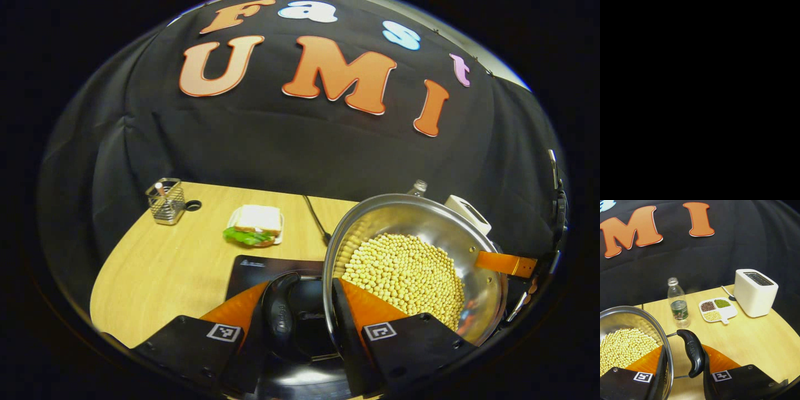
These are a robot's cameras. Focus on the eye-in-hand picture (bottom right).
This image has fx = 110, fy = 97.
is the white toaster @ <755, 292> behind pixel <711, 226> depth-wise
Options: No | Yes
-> No
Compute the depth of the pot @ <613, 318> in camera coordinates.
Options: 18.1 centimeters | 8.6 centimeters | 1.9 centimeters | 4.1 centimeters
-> 18.1 centimeters
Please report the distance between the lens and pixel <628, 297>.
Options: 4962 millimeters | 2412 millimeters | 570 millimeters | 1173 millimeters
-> 570 millimeters
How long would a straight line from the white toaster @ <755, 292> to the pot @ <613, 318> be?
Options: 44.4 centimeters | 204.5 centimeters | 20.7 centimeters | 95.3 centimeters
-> 44.4 centimeters
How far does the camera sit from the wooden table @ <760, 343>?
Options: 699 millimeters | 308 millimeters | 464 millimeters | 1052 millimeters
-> 308 millimeters
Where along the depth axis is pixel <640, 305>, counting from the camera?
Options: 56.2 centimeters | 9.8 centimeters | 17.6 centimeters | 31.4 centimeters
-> 56.2 centimeters
